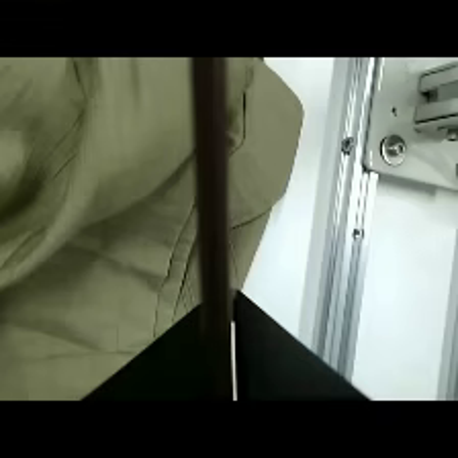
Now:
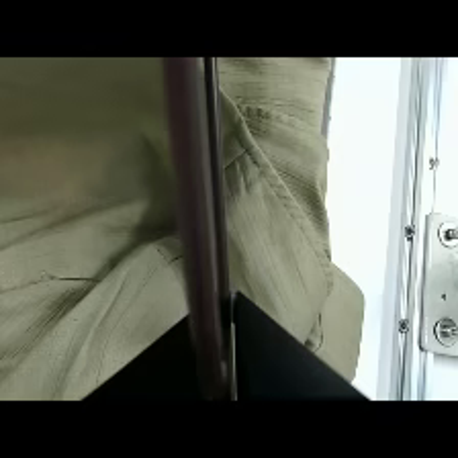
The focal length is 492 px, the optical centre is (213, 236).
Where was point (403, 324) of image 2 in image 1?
[347, 142]
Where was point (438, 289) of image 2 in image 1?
[389, 101]
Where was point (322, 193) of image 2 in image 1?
out of view
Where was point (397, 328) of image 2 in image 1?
[340, 147]
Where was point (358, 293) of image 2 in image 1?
[297, 102]
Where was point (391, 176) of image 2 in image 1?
out of view
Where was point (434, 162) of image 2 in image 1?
out of view
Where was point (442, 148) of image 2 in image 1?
out of view
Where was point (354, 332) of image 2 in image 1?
[287, 141]
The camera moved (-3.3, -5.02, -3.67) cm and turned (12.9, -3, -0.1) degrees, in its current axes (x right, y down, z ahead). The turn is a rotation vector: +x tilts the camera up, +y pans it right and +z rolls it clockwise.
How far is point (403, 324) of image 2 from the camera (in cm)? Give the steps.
In image 1: (347, 142)
Lens distortion: small
With the camera's turn undone = (347, 142) rotated by (-12.9, 3, 0.1) degrees = (373, 254)
Parallax in y = 254 − 324 = -70 px
Pixels from centre = 254 − 236 = 18 px
Depth = (focal length × move down − pixels from centre × move ahead) ÷ parallax = (492 × (-5.02) − 18 × (-3.67)) ÷ (-70) = (-2469.84 − (-66.06)) ÷ (-70) = -2403.78 ÷ (-70) = 34.3 cm
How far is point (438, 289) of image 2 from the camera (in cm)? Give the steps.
In image 1: (389, 101)
Lens distortion: small
With the camera's turn undone = (389, 101) rotated by (-12.9, 3, 0.1) degrees = (412, 214)
Parallax in y = 214 − 289 = -75 px
Pixels from centre = 214 − 236 = -22 px
Depth = (focal length × move down − pixels from centre × move ahead) ÷ parallax = (492 × (-5.02) − (-22) × (-3.67)) ÷ (-75) = (-2469.84 − 80.74) ÷ (-75) = -2550.58 ÷ (-75) = 34.0 cm
